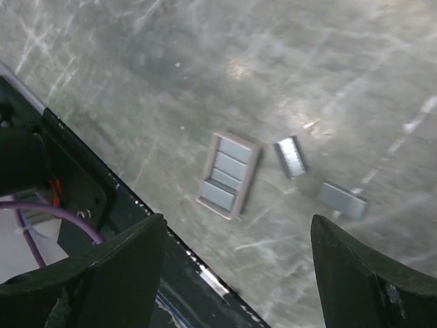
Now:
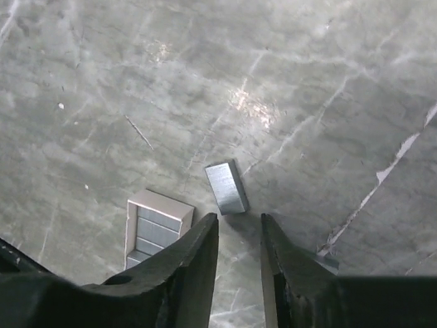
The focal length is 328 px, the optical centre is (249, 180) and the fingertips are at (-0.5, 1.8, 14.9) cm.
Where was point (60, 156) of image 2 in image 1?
[168, 103]
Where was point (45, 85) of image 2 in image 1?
[169, 49]
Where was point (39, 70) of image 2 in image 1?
[167, 38]
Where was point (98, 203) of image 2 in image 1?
[187, 141]
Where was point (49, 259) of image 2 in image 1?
[140, 186]
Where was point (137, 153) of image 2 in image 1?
[225, 102]
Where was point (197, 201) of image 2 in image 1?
[264, 142]
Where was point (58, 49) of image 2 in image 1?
[184, 23]
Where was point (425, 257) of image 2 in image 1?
out of view
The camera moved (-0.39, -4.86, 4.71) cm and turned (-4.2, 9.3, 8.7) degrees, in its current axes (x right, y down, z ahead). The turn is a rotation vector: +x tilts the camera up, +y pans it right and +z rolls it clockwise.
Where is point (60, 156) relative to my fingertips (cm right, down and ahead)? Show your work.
Same point in image 1: (168, 103)
Lens distortion: small
Corrected for the turn = (168, 103) rotated by (4.2, -9.3, -8.7) degrees = (93, 90)
Disparity in y = 90 - 156 = -66 px
Pixels from centre = 90 - 180 = -90 px
Depth = (focal length * move down - pixels from centre * move ahead) / disparity = (328 * (-4.86) - (-90) * 4.71) / (-66) = (-1594.08 - (-423.9)) / (-66) = -1170.18 / (-66) = 17.7 cm
Right of the camera ~ -10.4 cm
Down from the camera ~ -1.3 cm
From the fingertips = (right, down, depth) - fingertips = (-10.4, -1.3, 17.7) - (-0.5, 1.8, 14.9) = (-9.9, -3.1, 2.8) cm
If I closed now, would that point be between the fingertips? no
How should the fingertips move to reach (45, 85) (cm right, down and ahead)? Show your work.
Same point in image 1: (169, 49)
Lens distortion: small
Corrected for the turn = (169, 49) rotated by (4.2, -9.3, -8.7) degrees = (83, 30)
Disparity in y = 30 - 85 = -55 px
Pixels from centre = 30 - 180 = -150 px
Depth = (focal length * move down - pixels from centre * move ahead) / disparity = (328 * (-4.86) - (-150) * 4.71) / (-55) = (-1594.08 - (-706.5)) / (-55) = -887.58 / (-55) = 16.1 cm
Right of the camera ~ -10.2 cm
Down from the camera ~ -4.8 cm
From the fingertips = (right, down, depth) - fingertips = (-10.2, -4.8, 16.1) - (-0.5, 1.8, 14.9) = (-9.7, -6.6, 1.2) cm
If I closed now, would that point be between the fingertips? no
